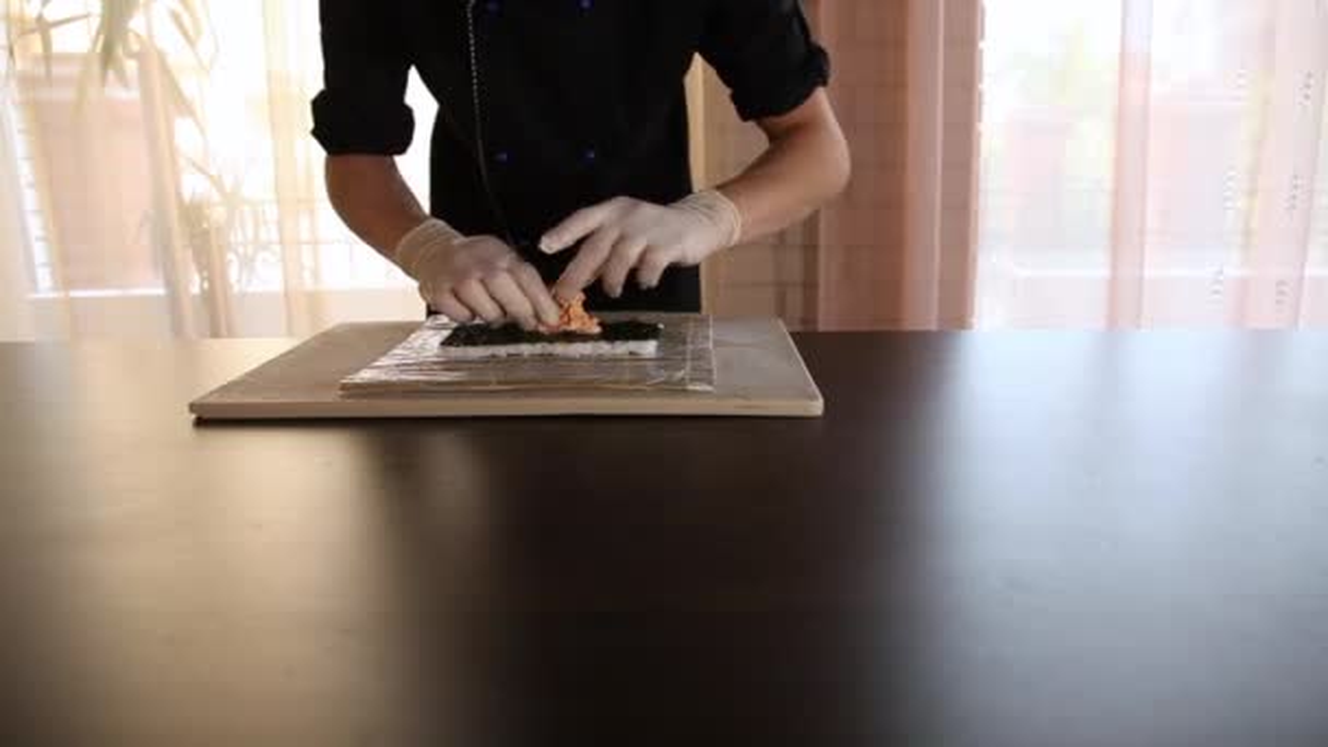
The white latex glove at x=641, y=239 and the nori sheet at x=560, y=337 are 5.0 inches apart.
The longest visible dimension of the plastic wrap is 10.8 inches.
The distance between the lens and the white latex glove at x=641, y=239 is 44.2 inches.
